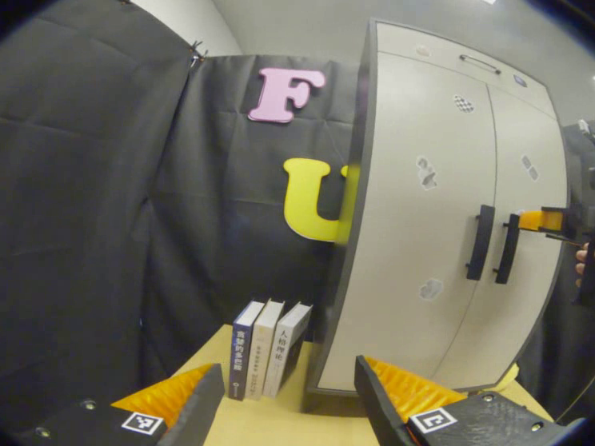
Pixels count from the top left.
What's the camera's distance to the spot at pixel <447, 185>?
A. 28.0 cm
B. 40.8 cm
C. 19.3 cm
B. 40.8 cm
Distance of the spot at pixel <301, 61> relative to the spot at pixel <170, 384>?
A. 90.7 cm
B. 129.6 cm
B. 129.6 cm
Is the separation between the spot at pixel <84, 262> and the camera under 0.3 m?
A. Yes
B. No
B. No
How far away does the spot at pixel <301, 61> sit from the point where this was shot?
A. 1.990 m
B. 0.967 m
B. 0.967 m
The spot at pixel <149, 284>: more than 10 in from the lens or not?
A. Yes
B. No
A. Yes
